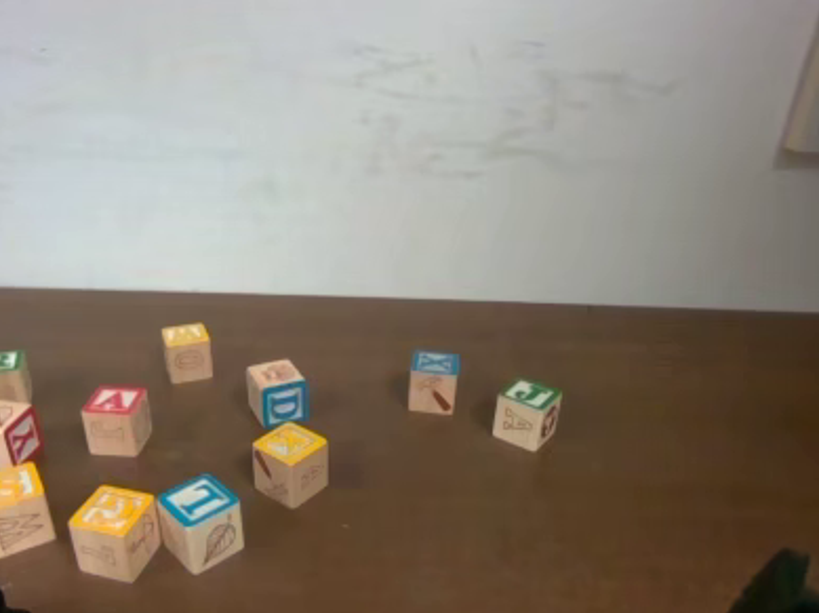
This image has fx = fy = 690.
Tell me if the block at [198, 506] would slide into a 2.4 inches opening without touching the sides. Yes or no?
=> Yes
